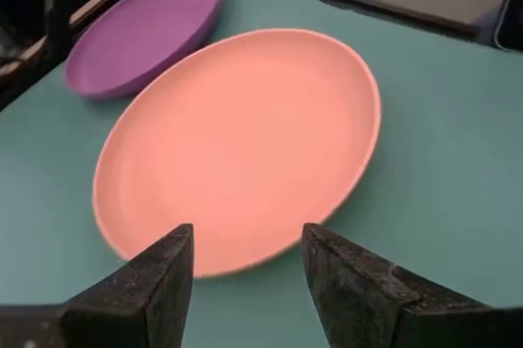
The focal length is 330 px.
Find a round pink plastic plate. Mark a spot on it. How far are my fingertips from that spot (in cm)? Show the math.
Where the fingertips would meet: at (251, 243), depth ≈ 11.0 cm
Round pink plastic plate: at (239, 148), depth ≈ 23.7 cm
Forward = object depth - fingertip depth = 23.7 - 11.0 = 12.7 cm
Right of the fingertips ≈ 0.3 cm
Down from the fingertips ≈ -4.6 cm
Total distance = sqrt(forward^2 + right^2 + down^2) = sqrt(12.7^2 + 0.3^2 + (-4.6)^2) = 13.5 cm
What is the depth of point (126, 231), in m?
0.22
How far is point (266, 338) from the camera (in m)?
0.16
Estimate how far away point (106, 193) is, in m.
0.25
